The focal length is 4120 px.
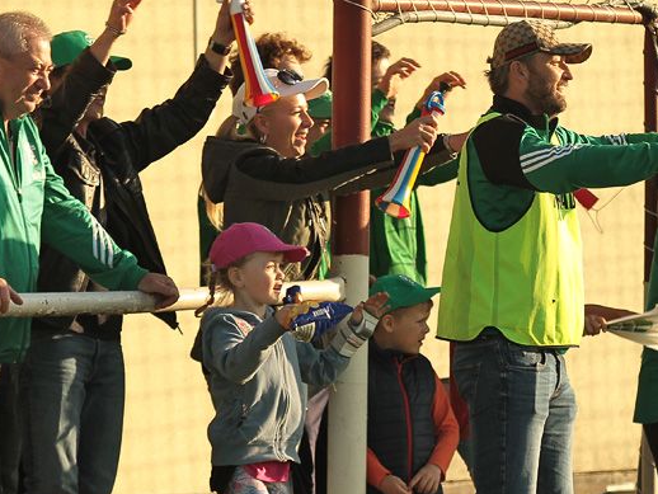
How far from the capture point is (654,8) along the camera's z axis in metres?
15.5

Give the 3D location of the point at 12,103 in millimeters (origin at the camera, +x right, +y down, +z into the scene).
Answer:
(-888, -402, 11551)

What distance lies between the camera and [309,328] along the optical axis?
12.7 metres

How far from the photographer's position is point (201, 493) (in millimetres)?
18039

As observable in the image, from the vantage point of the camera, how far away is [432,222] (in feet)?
64.8

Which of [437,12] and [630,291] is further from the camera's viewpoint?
[630,291]

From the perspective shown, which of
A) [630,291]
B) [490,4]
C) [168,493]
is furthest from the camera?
[630,291]

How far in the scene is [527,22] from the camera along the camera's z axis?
12.7 metres

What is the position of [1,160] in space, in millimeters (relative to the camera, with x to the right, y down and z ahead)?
(-920, -243, 11596)

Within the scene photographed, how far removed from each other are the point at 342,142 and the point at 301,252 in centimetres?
159

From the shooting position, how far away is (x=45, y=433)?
12274mm

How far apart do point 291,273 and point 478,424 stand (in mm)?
1250

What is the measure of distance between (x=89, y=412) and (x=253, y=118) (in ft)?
3.99

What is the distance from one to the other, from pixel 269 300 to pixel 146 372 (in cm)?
571

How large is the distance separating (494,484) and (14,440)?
1.42m

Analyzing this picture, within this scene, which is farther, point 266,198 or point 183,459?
point 183,459

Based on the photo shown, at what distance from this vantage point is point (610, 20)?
1525cm

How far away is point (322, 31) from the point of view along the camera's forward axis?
18.7 metres

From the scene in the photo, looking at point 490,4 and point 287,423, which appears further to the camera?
point 490,4

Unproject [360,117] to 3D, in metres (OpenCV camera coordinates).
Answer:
(0.10, -0.42, 13.34)

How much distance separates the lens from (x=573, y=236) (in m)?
12.5

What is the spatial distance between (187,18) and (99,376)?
5264 mm

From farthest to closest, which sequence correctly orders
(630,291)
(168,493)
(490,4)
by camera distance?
(630,291)
(168,493)
(490,4)
